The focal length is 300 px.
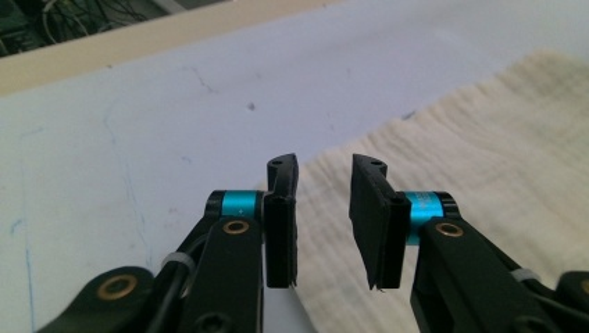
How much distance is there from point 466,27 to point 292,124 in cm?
20.3

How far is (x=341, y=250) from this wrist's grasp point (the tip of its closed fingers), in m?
0.060

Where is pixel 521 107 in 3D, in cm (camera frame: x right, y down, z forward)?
(16.7, -4.4, 22.1)

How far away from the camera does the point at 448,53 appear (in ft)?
0.836

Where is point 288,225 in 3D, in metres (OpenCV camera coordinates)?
(-0.002, 0.015, 0.077)

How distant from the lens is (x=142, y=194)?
0.573 feet

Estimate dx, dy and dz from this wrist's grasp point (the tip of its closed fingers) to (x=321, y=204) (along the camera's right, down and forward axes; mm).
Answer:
(6, 14, 60)

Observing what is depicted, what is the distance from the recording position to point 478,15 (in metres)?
0.289

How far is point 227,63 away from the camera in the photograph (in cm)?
24.3

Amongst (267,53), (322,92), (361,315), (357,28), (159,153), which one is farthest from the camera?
(357,28)

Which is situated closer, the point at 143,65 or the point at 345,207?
the point at 345,207

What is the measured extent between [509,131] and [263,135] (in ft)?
0.557

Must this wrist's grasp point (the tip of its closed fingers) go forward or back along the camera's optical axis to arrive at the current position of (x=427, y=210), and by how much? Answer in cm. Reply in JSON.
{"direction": "back", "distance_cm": 3.3}

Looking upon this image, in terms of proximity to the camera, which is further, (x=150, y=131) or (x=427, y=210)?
(x=150, y=131)

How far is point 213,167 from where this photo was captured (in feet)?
0.612

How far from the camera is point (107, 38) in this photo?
0.261 m

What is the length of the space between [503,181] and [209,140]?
18.7 cm

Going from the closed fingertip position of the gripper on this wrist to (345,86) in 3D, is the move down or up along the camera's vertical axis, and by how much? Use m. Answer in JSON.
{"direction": "up", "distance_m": 0.068}

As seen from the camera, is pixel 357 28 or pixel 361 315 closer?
pixel 361 315

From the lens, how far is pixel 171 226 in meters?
0.164

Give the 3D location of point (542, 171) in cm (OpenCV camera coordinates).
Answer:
(15.7, 0.3, 18.9)

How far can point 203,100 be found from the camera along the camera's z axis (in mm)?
219

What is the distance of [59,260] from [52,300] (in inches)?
0.78

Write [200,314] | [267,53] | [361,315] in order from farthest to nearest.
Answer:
[267,53] > [361,315] > [200,314]

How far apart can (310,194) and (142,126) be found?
4.87 inches

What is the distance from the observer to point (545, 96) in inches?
8.99

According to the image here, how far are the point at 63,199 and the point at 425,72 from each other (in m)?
0.265
